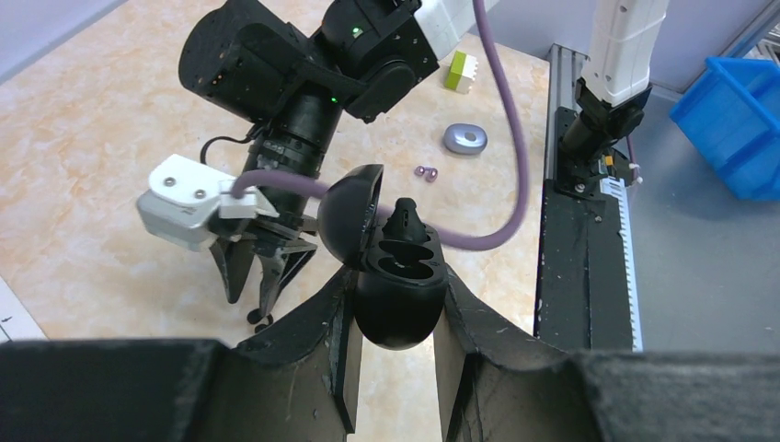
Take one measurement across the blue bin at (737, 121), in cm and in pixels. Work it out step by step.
Physical size: about 21.9 cm
Opposite edges: (724, 57), (724, 183)
Size in the image = 183 - 57 = 126 px
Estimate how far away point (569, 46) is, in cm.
81.8
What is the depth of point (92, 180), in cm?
43.9
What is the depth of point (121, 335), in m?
0.360
